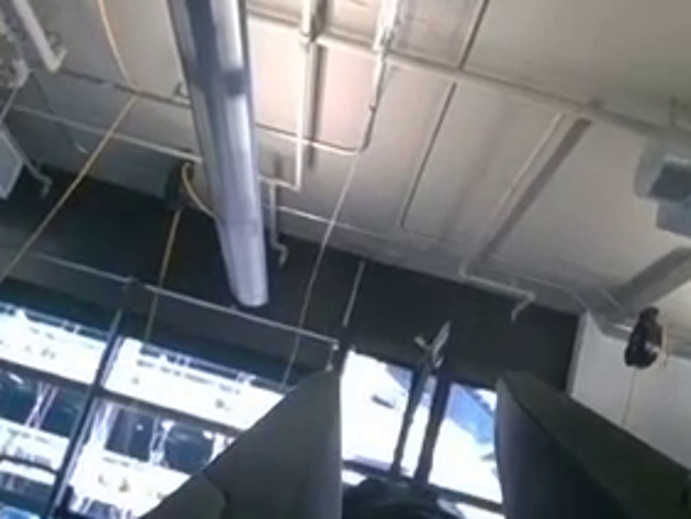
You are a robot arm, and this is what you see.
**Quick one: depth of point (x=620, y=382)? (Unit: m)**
3.95 metres

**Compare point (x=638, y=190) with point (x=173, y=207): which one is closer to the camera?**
point (x=638, y=190)

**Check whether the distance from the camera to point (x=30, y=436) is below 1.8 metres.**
no

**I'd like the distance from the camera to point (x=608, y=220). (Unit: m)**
3.30 metres

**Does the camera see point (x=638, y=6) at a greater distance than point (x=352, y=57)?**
no

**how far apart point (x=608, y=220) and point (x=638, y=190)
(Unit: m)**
0.33 metres

